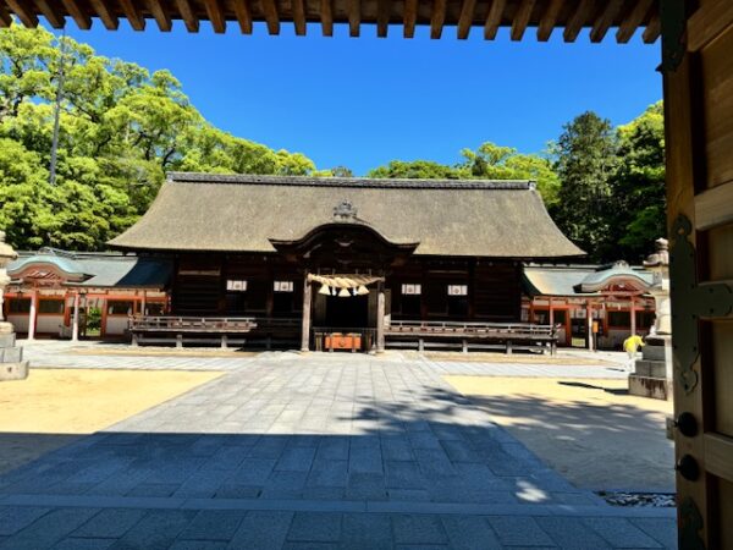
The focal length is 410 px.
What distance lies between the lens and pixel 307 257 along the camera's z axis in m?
15.5

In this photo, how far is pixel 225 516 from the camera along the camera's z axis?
309 cm

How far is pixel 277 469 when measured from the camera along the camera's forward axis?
408cm

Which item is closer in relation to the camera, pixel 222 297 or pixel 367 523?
pixel 367 523

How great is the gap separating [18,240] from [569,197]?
37.8 meters

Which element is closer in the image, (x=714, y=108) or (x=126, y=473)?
(x=714, y=108)

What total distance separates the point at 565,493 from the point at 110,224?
3007 cm

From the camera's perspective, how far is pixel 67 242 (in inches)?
1003

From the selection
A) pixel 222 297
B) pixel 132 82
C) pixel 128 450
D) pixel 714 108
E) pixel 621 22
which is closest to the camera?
pixel 714 108

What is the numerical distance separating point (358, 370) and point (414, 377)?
163 cm

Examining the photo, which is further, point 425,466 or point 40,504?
point 425,466

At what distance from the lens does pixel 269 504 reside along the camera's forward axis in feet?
10.9

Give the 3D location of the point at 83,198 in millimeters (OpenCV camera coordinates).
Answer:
(-17564, -4742, 25531)

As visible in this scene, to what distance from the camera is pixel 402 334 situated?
16734 millimetres

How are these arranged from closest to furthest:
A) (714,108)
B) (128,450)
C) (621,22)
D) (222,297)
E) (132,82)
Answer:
(714,108), (621,22), (128,450), (222,297), (132,82)

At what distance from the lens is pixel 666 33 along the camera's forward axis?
5.86 feet

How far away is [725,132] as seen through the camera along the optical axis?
1.53 meters

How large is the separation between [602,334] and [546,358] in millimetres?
8563

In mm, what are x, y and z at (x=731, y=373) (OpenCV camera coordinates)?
(1293, 349, 1458)

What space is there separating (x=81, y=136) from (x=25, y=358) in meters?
22.7

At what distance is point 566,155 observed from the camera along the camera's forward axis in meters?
35.6

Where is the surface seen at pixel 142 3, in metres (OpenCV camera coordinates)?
(-1.35, -1.64, 2.48)

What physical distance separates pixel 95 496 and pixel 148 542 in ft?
3.50
